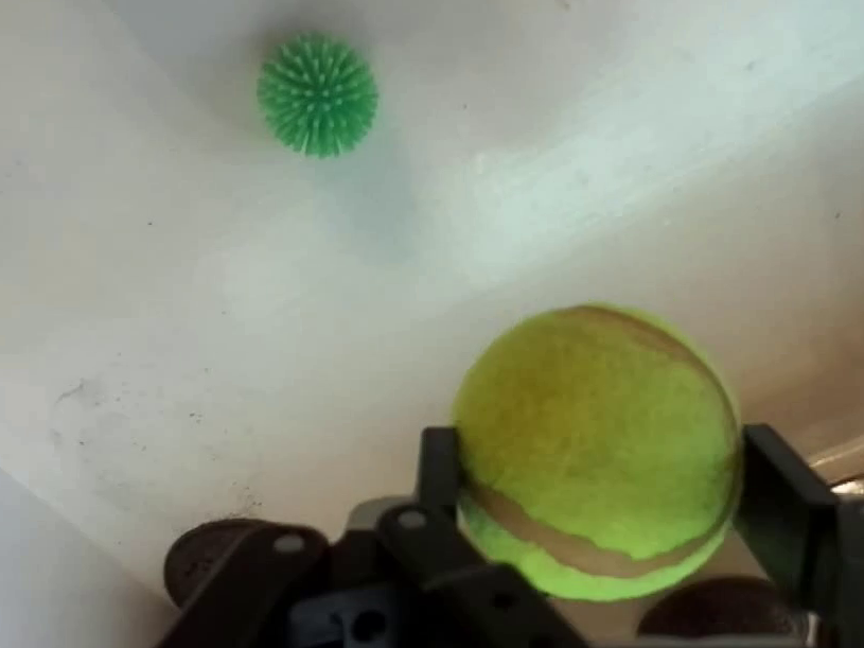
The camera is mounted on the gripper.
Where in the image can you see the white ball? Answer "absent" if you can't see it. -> absent
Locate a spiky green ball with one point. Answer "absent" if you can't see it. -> (317, 93)
